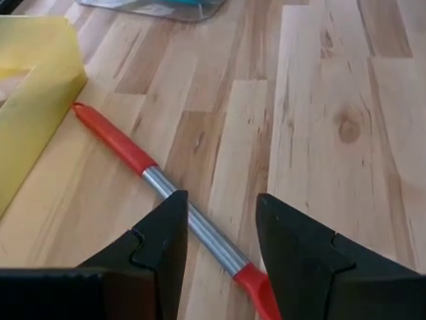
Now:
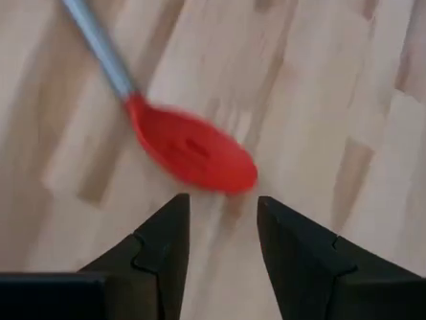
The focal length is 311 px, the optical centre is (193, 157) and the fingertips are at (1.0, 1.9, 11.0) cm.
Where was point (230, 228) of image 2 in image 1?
out of view
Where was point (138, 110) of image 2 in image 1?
[253, 282]
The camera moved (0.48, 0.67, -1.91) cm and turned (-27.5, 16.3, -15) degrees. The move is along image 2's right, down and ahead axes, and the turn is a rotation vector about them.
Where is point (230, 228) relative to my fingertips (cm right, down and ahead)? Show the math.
Same point in image 1: out of view, so can't triangulate
Depth ~ 25.1 cm
Right of the camera = (x - centre x) * depth / focal length = (230 - 193) * 25.1 / 311 = 3.0 cm
Down from the camera = (y - centre y) * depth / focal length = (228 - 157) * 25.1 / 311 = 5.7 cm
Offset = (right, down, depth) - fingertips = (3.0, 5.7, 25.1) - (1.0, 1.9, 11.0) = (2.0, 3.8, 14.1) cm
Is that point where the fingertips would close? no
